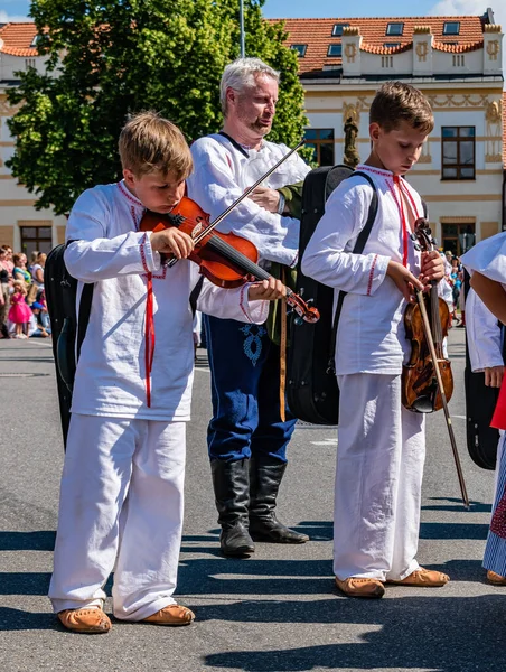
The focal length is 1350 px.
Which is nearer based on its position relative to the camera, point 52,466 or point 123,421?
point 123,421

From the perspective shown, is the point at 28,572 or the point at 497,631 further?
the point at 28,572

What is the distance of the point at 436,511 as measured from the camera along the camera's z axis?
279 inches

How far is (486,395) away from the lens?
552 cm

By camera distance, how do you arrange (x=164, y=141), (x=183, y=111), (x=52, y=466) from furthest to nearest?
(x=183, y=111)
(x=52, y=466)
(x=164, y=141)

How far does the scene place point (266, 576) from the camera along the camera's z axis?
17.8 feet

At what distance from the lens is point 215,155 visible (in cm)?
589

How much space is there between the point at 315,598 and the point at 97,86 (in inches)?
1404

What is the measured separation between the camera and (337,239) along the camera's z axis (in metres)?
5.05

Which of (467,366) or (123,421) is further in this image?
(467,366)

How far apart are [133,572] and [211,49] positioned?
108 ft

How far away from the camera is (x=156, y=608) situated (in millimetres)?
4574

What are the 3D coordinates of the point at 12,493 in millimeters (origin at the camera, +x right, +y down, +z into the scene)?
(-1349, 883, 7602)

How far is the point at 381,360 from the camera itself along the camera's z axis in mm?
5035

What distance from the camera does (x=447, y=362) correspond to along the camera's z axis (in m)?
5.08

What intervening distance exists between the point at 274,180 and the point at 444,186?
154 ft

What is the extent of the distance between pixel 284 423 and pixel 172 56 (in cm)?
3094

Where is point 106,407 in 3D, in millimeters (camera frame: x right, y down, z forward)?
(-485, 236, 4492)

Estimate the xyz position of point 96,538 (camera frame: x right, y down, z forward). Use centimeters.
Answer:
(-52, 67, 450)

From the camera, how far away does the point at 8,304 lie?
2962 centimetres

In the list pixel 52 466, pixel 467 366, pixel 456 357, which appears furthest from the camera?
pixel 456 357

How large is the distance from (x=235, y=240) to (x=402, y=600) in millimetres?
1449

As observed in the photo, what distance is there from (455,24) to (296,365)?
175ft
